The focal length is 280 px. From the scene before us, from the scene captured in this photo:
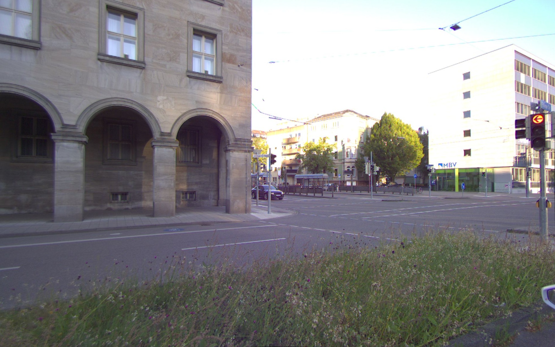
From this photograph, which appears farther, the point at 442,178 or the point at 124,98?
the point at 442,178

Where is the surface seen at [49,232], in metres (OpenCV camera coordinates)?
(-7.80, 1.83, 9.65)

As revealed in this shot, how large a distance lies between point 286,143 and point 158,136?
212 feet

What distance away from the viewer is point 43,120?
13.9m

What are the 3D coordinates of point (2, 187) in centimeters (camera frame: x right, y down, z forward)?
(-1258, 52, 1292)

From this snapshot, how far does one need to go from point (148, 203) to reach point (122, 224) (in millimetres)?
5373

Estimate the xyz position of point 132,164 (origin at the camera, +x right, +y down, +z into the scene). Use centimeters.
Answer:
(-805, -56, 1558)

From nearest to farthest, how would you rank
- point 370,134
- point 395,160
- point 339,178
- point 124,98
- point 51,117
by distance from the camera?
point 51,117, point 124,98, point 395,160, point 370,134, point 339,178

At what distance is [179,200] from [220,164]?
3207 mm

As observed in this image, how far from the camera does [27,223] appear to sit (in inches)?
410

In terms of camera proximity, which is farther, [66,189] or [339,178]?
[339,178]

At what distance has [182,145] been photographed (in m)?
17.2

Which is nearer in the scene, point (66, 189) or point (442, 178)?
point (66, 189)

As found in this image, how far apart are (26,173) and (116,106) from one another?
5.50 m

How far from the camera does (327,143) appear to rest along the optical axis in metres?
61.0

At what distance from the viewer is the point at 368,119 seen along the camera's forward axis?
67.1 m

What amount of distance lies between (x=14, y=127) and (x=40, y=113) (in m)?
1.19

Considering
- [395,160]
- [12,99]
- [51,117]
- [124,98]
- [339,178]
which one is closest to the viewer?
[51,117]

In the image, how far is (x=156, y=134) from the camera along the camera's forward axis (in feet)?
42.5

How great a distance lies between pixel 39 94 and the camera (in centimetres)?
1092

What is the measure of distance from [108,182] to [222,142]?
6599 millimetres

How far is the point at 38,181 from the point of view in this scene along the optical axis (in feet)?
44.5

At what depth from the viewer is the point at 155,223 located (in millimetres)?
11321
